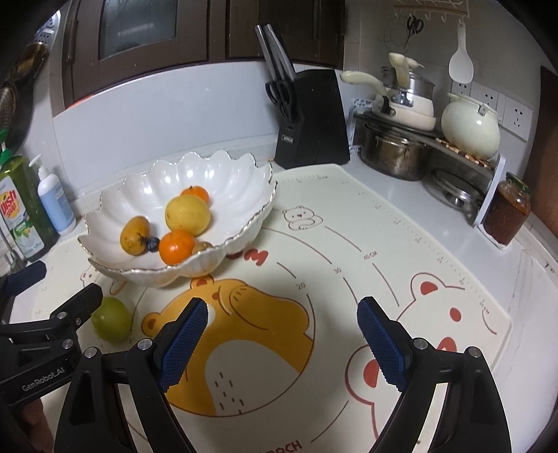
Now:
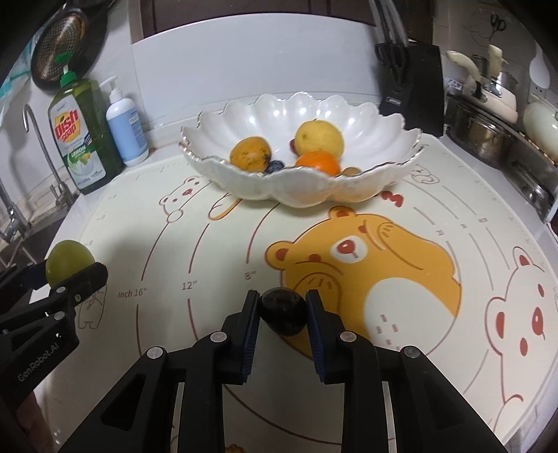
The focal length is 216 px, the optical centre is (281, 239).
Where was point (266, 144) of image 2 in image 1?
[144, 223]
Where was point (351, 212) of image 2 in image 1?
[210, 279]
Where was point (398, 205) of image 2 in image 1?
[260, 263]
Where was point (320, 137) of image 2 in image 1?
[179, 215]
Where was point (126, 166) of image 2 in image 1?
[59, 236]
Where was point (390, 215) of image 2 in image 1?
[247, 277]
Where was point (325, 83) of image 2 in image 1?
[220, 133]
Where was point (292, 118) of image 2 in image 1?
[183, 182]
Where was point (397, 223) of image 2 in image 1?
[251, 285]
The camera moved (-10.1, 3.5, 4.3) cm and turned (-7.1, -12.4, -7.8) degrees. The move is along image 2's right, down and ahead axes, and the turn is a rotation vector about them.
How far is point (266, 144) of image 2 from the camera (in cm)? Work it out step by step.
Match in image 1: (144, 223)
Lens distortion: too large to triangulate
Estimated depth ~ 21.8 cm
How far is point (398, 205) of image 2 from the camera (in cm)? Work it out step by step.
Match in image 1: (260, 263)
Lens distortion: too large to triangulate
Estimated depth ~ 21.0 cm
